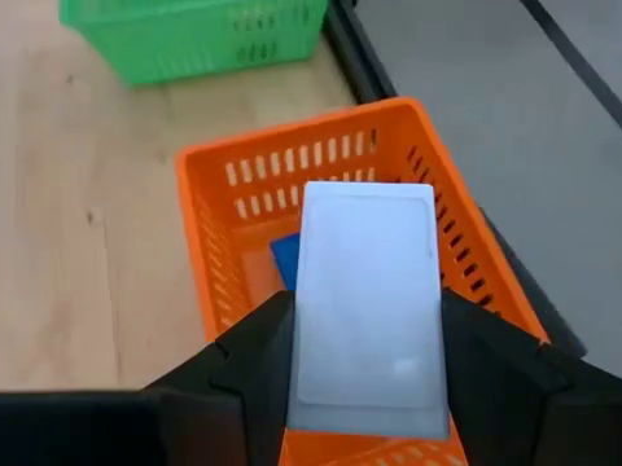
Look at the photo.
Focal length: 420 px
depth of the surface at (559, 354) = 2.8 inches
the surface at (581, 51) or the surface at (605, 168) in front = the surface at (605, 168)
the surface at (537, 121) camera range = 50.5 inches
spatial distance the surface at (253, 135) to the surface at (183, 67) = 4.6 inches
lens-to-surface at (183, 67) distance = 10.3 inches
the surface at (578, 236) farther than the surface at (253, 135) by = 36.9 inches
